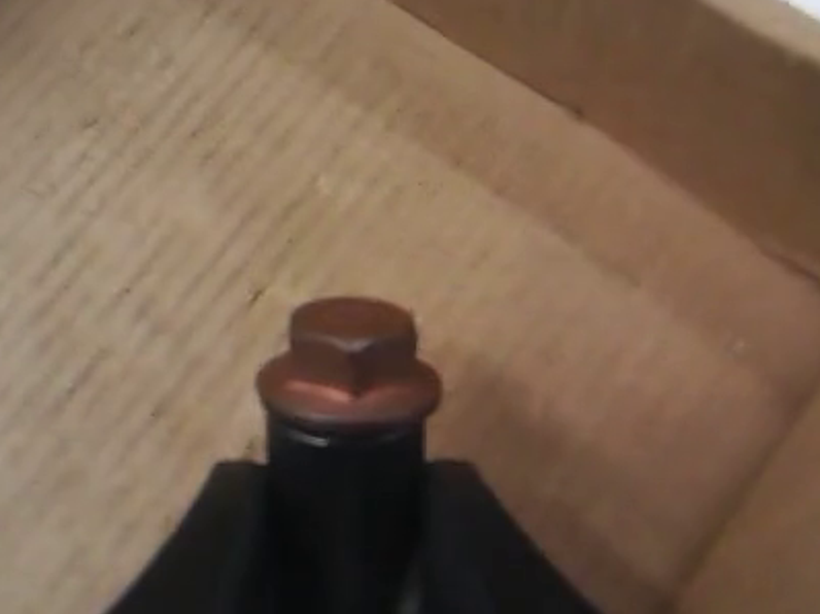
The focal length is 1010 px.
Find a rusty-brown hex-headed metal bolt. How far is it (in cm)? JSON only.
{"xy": [351, 373], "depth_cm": 10.2}
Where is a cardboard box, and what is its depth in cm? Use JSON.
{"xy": [48, 110], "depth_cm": 17.3}
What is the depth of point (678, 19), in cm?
13.0
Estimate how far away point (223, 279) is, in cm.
16.1
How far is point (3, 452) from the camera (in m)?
0.15
